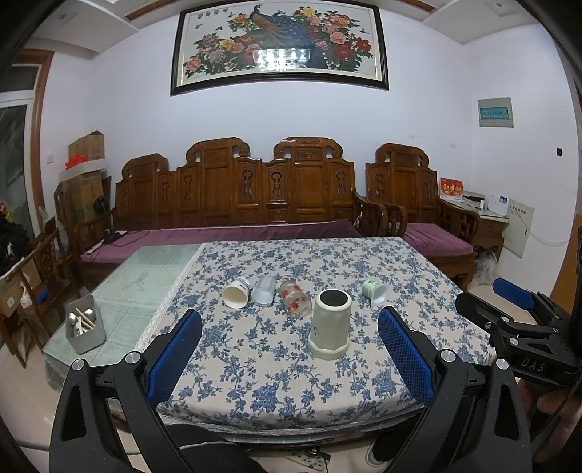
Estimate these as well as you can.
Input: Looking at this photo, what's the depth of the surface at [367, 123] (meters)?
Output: 1.52 m
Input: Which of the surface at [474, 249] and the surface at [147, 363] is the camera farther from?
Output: the surface at [474, 249]
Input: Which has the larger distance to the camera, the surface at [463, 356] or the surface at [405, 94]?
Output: the surface at [405, 94]
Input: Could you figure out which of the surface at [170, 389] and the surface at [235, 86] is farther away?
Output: the surface at [235, 86]
